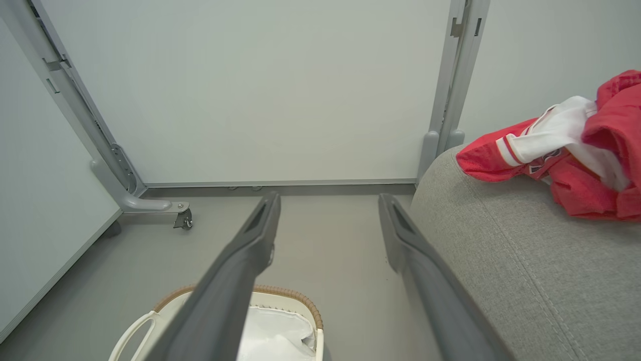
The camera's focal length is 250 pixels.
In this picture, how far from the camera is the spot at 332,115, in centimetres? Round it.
around 68 cm
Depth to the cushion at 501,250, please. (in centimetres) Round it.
around 26 cm
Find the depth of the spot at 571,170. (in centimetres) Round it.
around 23 cm
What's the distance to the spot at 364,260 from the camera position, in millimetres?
around 656 mm
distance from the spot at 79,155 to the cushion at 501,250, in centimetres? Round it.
around 96 cm
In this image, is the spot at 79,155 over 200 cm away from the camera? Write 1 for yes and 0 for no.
0
